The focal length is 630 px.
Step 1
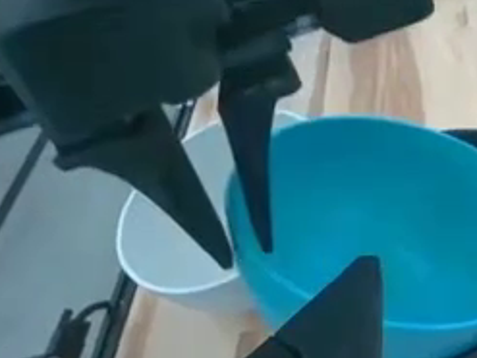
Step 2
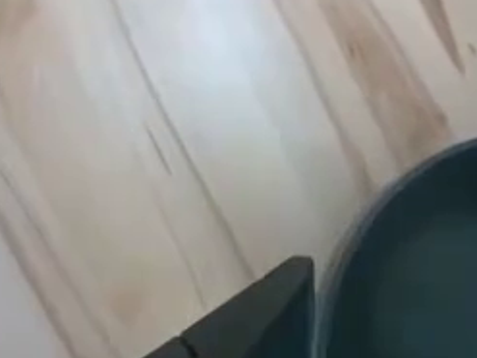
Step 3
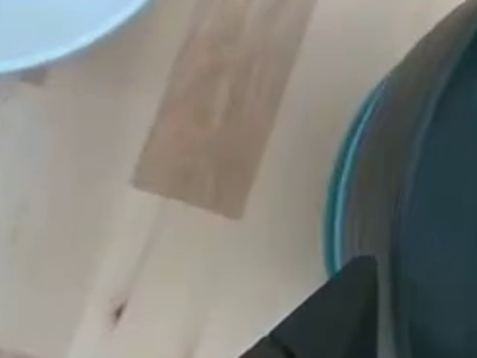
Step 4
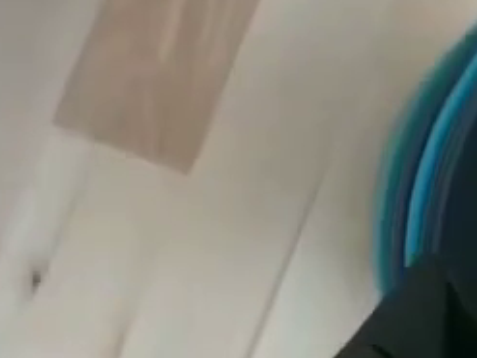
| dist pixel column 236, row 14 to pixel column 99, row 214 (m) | 0.080 |
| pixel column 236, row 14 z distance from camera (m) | 0.215 |
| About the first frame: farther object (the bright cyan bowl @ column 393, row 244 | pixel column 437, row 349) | bright cyan bowl @ column 393, row 244 |
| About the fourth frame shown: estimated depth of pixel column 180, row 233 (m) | 0.223 |
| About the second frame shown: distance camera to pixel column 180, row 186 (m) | 0.261 |
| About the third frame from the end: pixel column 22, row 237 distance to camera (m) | 0.252 |
